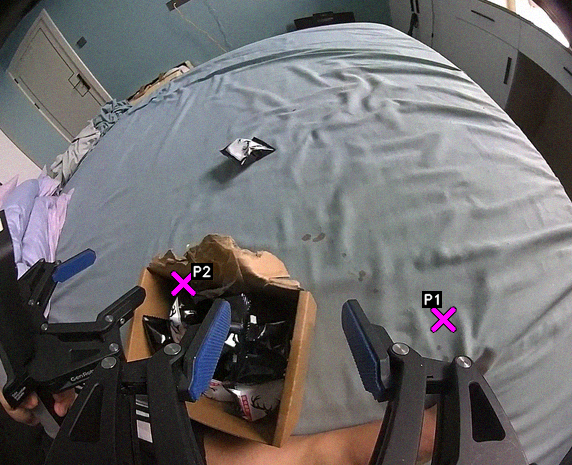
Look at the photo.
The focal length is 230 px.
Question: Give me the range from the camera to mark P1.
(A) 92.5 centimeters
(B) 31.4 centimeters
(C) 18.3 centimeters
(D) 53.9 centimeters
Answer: (C)

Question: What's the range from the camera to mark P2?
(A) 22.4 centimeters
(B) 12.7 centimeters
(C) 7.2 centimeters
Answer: (A)

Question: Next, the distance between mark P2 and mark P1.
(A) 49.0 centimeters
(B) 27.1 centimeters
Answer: (B)

